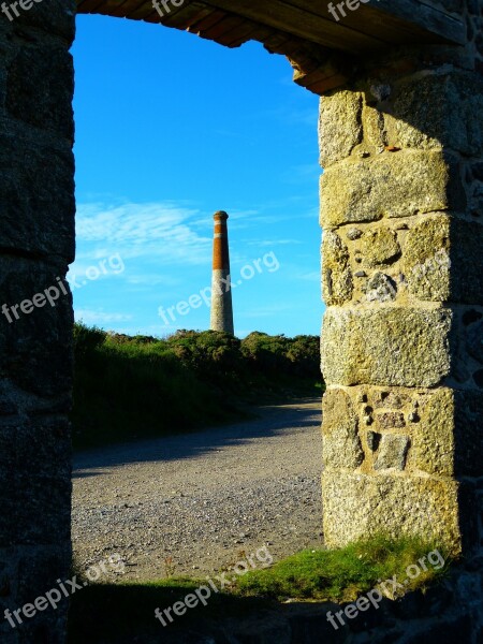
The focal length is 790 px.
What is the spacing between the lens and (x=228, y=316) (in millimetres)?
26516

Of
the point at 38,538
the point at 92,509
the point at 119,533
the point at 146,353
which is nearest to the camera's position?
the point at 38,538

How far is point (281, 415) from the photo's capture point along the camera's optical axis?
13.3m

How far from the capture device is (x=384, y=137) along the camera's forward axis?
437cm

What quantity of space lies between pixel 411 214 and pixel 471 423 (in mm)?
1147

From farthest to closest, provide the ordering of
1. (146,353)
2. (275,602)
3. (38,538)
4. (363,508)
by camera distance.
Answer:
(146,353) → (363,508) → (275,602) → (38,538)

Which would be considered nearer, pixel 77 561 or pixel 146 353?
pixel 77 561

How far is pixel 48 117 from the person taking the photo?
257 cm

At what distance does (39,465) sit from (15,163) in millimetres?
939

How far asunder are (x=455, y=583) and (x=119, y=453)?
5.98 metres

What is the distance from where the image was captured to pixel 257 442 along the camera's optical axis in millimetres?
9906

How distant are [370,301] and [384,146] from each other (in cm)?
86

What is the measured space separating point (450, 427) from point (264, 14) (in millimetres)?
2242

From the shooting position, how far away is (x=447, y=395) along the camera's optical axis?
4.04 m

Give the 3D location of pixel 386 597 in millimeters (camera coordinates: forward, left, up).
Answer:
(3797, -698, -1321)

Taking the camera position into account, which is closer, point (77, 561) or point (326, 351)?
point (77, 561)

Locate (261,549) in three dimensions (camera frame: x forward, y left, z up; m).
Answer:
(4.56, -0.11, -1.31)

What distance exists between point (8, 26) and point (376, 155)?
2408 mm

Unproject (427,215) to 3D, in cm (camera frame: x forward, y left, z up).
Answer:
(419, -99, 57)

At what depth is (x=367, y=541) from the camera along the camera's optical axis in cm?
420

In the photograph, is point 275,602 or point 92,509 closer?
point 275,602

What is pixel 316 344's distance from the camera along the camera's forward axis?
20.3 meters

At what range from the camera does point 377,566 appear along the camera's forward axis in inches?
157
